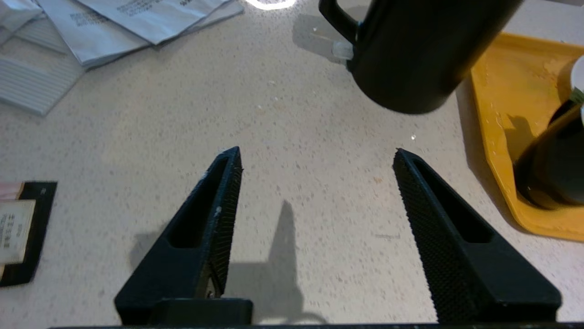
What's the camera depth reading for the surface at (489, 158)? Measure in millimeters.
That's 312 mm.

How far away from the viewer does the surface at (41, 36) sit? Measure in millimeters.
It's about 345 mm away.

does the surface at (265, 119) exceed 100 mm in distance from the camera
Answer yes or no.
Yes.

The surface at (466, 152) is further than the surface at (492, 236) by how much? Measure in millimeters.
Approximately 260 mm.

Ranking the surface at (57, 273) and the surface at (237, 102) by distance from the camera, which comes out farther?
The surface at (237, 102) lies farther out.

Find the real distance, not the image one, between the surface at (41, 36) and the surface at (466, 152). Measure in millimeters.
About 517 mm.

